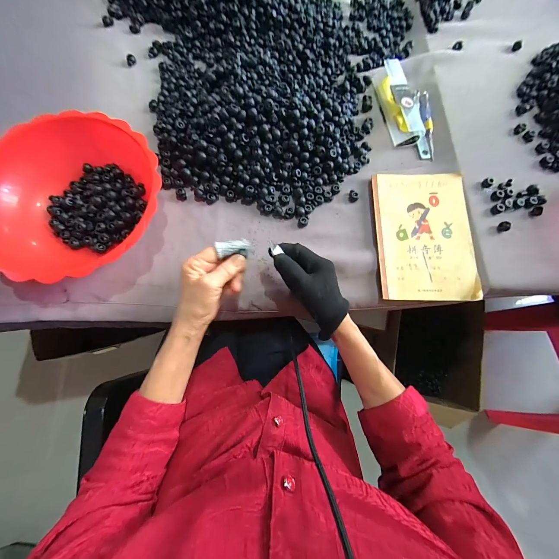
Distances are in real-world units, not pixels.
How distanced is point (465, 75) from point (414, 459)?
651 mm

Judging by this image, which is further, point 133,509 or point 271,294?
point 271,294

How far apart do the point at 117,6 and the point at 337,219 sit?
61.9 cm

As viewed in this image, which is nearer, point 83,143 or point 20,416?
point 83,143

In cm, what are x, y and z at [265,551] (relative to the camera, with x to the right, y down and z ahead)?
(-1.1, 19.8, 18.5)

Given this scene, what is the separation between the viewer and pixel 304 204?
1.335ft

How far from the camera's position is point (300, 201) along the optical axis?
408mm

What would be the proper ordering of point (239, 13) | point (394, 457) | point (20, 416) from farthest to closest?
point (20, 416) → point (239, 13) → point (394, 457)

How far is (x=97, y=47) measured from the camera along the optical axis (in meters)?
0.500

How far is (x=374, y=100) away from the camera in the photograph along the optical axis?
47.5 centimetres

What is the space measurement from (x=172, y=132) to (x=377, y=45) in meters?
0.443

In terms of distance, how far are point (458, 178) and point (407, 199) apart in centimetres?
9.1

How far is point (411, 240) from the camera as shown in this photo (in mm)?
399

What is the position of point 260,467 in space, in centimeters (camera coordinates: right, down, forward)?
(-1.8, 17.2, 23.4)

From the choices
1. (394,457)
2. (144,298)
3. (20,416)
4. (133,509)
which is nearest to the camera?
(133,509)

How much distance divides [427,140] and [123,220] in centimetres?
51.7

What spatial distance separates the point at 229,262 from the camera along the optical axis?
0.316 meters

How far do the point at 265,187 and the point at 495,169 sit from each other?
0.382 m

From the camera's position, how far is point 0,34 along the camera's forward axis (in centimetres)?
48.2

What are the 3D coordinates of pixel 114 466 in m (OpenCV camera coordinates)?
(-0.174, 0.196, 0.268)

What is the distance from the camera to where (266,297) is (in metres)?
0.376

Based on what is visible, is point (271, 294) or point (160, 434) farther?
point (271, 294)

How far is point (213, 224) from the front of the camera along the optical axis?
0.405 m
